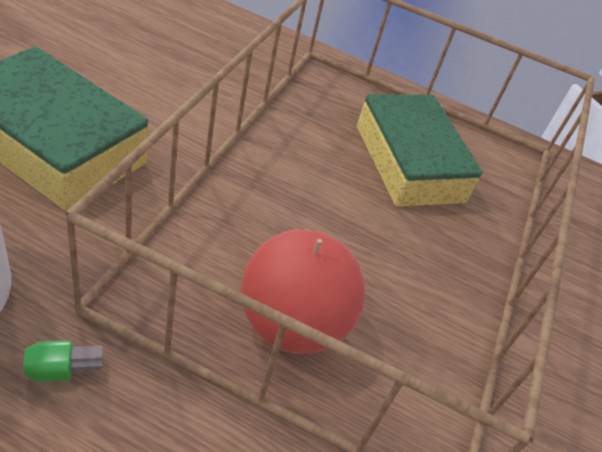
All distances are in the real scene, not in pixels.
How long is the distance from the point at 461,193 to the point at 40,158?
281 mm

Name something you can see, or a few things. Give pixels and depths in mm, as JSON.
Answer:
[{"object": "plug", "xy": [61, 361], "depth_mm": 306}]

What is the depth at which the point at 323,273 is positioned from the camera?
1.037 feet

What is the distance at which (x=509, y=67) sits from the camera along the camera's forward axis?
2.261 metres

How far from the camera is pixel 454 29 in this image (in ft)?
1.625

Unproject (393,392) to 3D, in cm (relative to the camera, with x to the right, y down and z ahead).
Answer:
(4.0, 7.1, 27.1)

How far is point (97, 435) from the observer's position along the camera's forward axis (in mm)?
300

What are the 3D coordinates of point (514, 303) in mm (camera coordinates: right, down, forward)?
(134, 48, 399)

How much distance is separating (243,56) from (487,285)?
0.710ft

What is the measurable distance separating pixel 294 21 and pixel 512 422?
6.599 ft

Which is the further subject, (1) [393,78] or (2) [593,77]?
(1) [393,78]

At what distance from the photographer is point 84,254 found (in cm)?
37.0

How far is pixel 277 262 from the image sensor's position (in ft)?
1.046

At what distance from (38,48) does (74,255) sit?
196 mm

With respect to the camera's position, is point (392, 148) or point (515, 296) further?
point (392, 148)

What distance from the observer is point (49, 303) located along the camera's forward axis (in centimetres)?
34.3

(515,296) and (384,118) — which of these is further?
(384,118)

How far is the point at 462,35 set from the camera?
2.355 meters
